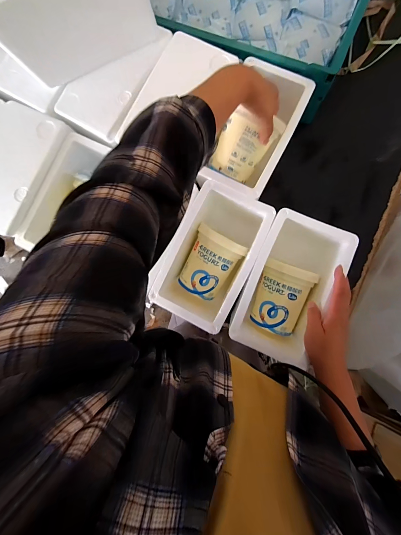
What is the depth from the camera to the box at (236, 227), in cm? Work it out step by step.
Edge pixels: (243, 195), (178, 321)
Actual size across the line of sight ≈ 29.7 cm
Size in pixels = sqrt((243 - 178)^2 + (321 - 195)^2) = 142 px
Focal length ≈ 250 px
Distance from the camera = focal length * actual size / size in pixels = 250 * 29.7 / 142 = 52.3 cm
